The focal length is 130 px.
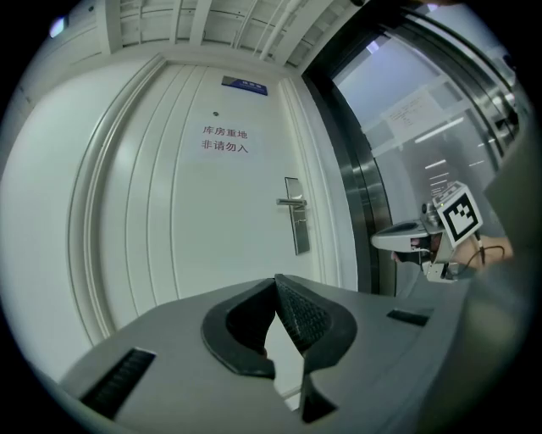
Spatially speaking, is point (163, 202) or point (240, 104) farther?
point (240, 104)

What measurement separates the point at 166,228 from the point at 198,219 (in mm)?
104

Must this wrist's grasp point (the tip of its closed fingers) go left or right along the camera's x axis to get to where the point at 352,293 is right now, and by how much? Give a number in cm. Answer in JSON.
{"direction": "right", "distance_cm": 4.4}

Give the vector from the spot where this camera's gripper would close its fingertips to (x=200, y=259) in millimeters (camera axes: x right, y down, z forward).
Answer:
(-232, 81, 237)

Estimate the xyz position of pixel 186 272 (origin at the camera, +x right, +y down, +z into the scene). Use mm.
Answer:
(-261, 170, 321)

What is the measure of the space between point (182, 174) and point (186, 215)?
0.478 feet

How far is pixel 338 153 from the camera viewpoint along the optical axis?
726mm

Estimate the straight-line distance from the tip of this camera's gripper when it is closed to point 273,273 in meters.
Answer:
0.366

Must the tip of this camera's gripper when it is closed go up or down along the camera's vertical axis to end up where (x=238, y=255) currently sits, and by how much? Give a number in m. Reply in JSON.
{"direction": "down", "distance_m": 0.078}

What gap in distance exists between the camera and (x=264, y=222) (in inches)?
18.32

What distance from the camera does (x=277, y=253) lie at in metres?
0.463

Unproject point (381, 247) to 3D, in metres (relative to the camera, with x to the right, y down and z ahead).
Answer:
(0.202, 0.059, 0.194)

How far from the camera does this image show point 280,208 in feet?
1.659

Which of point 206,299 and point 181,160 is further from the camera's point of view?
point 181,160

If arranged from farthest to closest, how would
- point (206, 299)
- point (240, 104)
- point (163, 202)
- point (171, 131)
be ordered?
point (240, 104) → point (171, 131) → point (163, 202) → point (206, 299)

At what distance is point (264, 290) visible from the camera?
3.37 inches

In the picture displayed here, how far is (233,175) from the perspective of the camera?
1.463ft

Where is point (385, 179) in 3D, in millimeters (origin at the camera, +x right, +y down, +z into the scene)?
(647, -211, 584)

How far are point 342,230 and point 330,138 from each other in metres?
0.631

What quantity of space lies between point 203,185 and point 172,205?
12.1 cm

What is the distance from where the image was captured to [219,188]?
0.416m

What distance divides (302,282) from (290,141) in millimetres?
679

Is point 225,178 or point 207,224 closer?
point 207,224

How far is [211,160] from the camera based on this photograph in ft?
1.372

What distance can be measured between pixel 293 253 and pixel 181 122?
2.317 feet

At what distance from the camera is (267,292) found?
8.8 centimetres

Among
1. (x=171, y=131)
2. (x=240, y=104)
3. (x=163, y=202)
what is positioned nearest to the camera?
(x=163, y=202)
